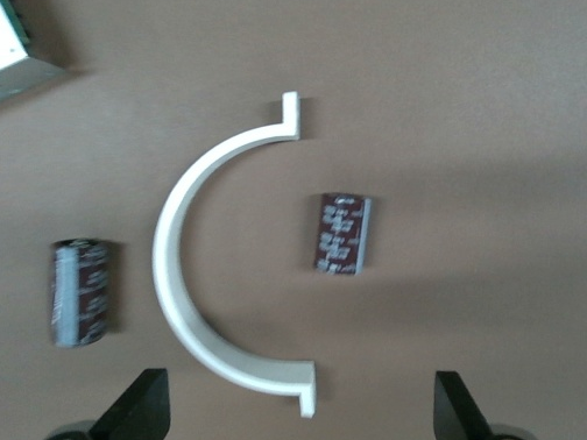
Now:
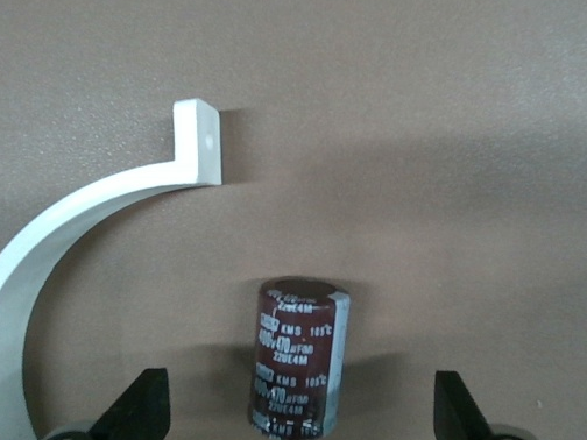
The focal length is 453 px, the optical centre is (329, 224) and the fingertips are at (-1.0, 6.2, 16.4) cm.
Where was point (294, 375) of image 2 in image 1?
[343, 236]
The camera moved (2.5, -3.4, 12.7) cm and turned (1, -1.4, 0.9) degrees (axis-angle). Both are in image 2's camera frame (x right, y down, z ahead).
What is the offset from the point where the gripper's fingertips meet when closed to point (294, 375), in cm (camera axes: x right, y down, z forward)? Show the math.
Match in image 1: (343, 236)
Lens distortion: small
Corrected for the turn = (343, 236) rotated by (-1, 1.4, -0.9) degrees = (354, 244)
Disparity in y = 244 − 375 = -131 px
Pixels from centre = 244 − 224 = 20 px
Depth = (focal length × move down − pixels from centre × move ahead) ÷ disparity = (453 × (-3.4) − 20 × 12.7) ÷ (-131) = (-1540.2 − 254) ÷ (-131) = -1794.2 ÷ (-131) = 13.7 cm
Right of the camera = (x − centre x) × depth ÷ focal length = (294 − 329) × 13.7 ÷ 453 = -1.1 cm
Down from the camera = (y − centre y) × depth ÷ focal length = (375 − 224) × 13.7 ÷ 453 = 4.6 cm
Offset = (right, down, depth) − fingertips = (-1.1, 4.6, 13.7) − (-1.0, 6.2, 16.4) = (-0.1, -1.6, -2.7) cm
If I closed now, would that point be between the fingertips? no
